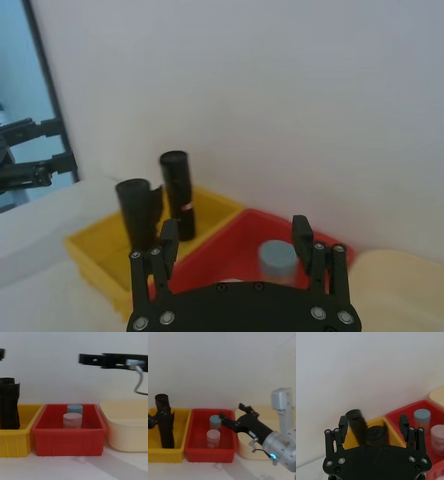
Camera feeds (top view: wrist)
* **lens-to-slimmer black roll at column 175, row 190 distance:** 444 millimeters.
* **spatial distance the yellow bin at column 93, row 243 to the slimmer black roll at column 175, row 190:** 159 millimeters.
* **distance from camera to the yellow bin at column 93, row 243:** 441 millimeters.
